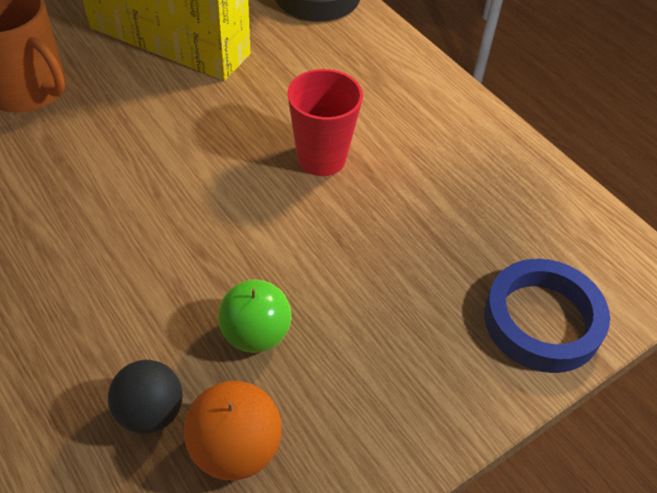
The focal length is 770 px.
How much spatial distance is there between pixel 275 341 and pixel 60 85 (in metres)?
0.37

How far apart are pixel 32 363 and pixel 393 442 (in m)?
0.31

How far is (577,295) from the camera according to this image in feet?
2.29

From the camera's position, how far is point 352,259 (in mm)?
726

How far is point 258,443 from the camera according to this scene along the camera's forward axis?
0.55 m

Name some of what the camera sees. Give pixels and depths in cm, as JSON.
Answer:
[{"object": "mug", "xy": [13, 52], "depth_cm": 76.9}, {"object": "cup", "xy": [323, 134], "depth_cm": 73.2}, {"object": "ball", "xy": [145, 397], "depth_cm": 57.2}]

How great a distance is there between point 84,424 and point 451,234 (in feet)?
1.23

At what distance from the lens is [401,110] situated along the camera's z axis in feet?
2.81

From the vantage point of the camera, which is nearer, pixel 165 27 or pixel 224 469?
pixel 224 469

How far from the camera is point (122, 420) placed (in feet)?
1.90

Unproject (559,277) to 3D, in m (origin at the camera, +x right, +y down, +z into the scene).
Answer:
(0.209, 0.028, 0.699)

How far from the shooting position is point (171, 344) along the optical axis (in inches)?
26.05

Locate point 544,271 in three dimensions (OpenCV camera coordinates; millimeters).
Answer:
(195, 23, 698)

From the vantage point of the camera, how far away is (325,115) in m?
0.79

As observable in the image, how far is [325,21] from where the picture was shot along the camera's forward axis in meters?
0.95

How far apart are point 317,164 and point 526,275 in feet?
0.76
